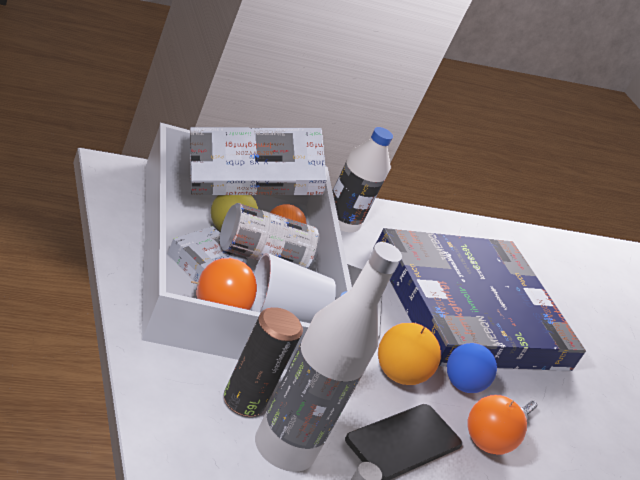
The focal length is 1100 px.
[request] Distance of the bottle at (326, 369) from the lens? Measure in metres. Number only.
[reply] 1.17
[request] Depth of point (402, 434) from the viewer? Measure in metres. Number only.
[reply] 1.37
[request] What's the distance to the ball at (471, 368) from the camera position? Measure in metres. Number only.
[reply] 1.45
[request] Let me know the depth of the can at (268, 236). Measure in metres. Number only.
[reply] 1.46
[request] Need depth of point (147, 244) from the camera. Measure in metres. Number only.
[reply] 1.46
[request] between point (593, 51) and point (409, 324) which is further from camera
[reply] point (593, 51)
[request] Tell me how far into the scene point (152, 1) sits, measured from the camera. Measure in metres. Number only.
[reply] 4.20
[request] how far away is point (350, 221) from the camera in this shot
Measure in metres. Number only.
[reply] 1.68
